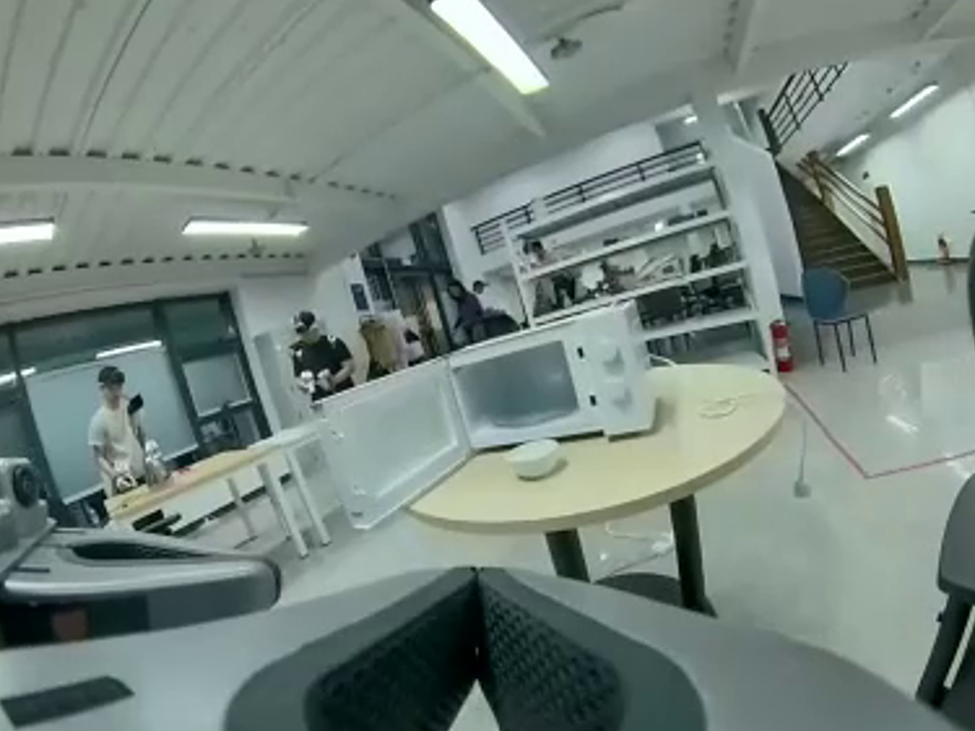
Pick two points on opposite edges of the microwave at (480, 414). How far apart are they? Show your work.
Actual span ≈ 62.3 cm
Opposite edges: (327, 469), (646, 356)
Span in the image = √((646 - 327)² + (469 - 356)²) = 338 px
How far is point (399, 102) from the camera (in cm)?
254.7
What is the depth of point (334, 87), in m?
2.143
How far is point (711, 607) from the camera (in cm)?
104.7
